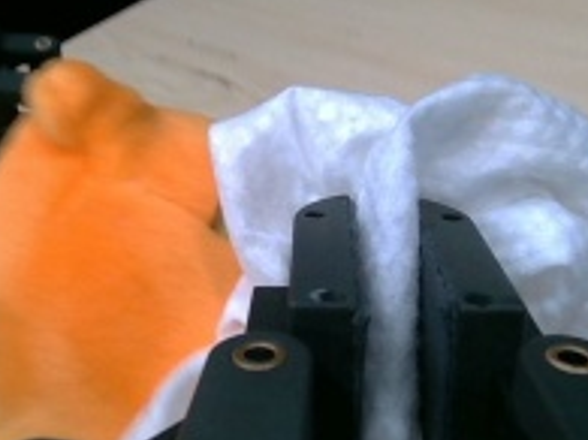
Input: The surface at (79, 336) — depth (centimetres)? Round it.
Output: Looks like 13 cm.
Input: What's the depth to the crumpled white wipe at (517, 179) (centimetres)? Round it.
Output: Somewhere near 10 cm.
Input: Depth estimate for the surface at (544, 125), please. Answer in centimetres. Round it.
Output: Looks like 10 cm.
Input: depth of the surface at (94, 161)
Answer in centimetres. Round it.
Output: The depth is 15 cm.
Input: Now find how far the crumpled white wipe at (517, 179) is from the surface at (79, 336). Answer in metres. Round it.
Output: Looks like 0.09 m.
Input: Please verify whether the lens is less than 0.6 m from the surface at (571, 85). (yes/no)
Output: Yes.
